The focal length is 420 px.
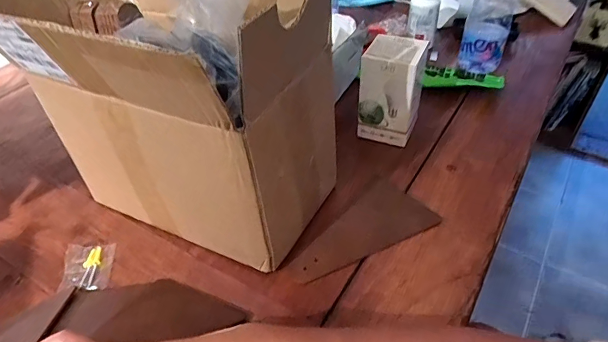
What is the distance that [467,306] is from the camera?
1.270 feet

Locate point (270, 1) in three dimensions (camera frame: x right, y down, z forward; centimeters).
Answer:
(-3.2, -16.4, 40.8)

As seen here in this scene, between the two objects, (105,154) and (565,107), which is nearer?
(105,154)

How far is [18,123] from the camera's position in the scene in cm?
63.7

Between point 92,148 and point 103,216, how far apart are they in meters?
0.11

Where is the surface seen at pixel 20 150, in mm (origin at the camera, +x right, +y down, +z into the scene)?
(-399, -29, 590)

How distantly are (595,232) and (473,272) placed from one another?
1152mm

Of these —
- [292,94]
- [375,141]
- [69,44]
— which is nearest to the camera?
[69,44]

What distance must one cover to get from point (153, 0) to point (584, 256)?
1346mm

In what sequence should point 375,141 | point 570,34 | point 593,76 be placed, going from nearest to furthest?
point 375,141 → point 570,34 → point 593,76

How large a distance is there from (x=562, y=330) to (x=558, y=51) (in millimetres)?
749

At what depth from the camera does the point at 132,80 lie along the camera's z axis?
0.977 ft

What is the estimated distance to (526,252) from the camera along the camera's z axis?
1.25 meters

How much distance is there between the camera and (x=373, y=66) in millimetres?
508

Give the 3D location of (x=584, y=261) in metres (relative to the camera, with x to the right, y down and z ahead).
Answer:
(0.825, 0.266, 1.242)

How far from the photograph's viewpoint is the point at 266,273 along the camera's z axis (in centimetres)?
42.1

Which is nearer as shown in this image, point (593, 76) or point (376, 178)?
point (376, 178)

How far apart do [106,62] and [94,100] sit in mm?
86

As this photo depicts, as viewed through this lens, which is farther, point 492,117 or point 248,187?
point 492,117

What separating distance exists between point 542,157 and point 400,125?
1.11 m

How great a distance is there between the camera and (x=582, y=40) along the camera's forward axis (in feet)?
4.16

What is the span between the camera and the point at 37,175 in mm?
552

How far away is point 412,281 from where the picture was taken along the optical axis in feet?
1.34
